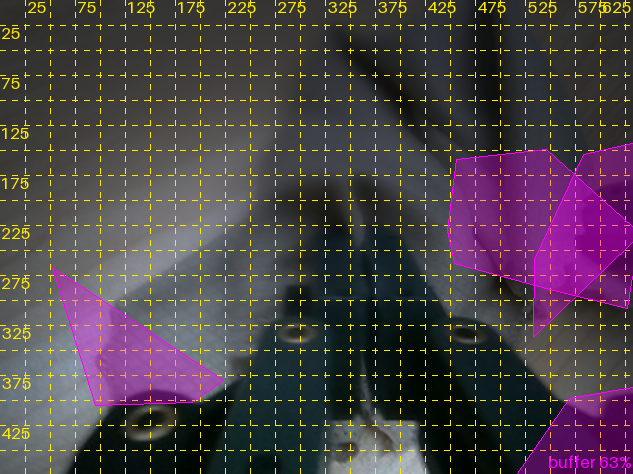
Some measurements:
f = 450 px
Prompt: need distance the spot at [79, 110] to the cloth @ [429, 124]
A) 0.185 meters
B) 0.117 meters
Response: B

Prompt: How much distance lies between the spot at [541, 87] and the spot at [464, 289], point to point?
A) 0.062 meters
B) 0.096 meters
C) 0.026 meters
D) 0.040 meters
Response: A

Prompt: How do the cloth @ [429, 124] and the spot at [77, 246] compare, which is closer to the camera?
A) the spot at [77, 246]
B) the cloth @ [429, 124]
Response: A

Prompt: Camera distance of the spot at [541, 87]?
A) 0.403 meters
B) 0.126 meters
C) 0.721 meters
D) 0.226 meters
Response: B

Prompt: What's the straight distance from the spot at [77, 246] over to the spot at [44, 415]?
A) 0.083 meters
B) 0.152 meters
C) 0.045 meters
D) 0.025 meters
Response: C

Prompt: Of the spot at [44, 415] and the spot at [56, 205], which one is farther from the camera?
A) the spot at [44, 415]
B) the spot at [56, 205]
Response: B

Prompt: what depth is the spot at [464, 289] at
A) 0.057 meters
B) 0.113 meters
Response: B

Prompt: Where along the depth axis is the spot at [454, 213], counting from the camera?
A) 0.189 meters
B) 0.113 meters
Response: B

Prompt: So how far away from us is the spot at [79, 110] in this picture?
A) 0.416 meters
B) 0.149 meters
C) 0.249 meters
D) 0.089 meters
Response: B

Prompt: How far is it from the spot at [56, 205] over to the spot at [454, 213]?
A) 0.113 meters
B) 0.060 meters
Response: A

